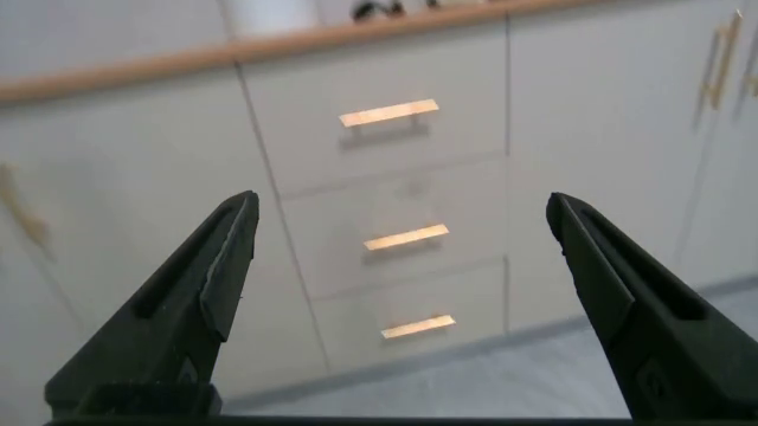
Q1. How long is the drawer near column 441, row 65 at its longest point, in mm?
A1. 387 millimetres

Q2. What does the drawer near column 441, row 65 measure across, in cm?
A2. 19.8 centimetres

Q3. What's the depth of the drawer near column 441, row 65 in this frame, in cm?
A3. 57.8 centimetres

